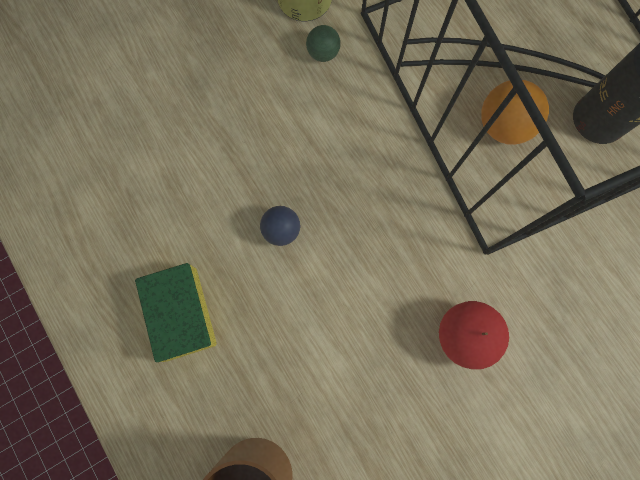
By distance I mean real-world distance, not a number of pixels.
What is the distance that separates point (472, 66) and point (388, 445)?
0.368 m

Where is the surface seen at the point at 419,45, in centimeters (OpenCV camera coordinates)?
(11.9, -23.3, 60.9)

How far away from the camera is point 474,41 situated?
603 mm

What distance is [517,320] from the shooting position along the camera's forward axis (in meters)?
0.541

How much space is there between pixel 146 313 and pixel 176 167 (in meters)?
0.171

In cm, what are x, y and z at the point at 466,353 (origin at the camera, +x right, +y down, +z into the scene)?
(13.8, 10.7, 48.0)

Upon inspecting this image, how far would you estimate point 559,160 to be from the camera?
1.162ft

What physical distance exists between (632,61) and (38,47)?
25.38 inches

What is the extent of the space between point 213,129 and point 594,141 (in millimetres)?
433

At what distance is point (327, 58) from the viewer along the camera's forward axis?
1.911 feet

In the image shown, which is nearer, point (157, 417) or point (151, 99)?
point (157, 417)

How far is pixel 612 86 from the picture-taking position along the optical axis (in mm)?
505

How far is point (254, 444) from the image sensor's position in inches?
18.89

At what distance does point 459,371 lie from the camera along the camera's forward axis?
0.530 meters

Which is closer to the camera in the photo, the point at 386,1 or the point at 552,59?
the point at 386,1

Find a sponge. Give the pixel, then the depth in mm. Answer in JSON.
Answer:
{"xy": [175, 312], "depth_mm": 507}

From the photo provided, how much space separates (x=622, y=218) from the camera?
56.4cm

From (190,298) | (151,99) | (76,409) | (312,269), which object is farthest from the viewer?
(76,409)
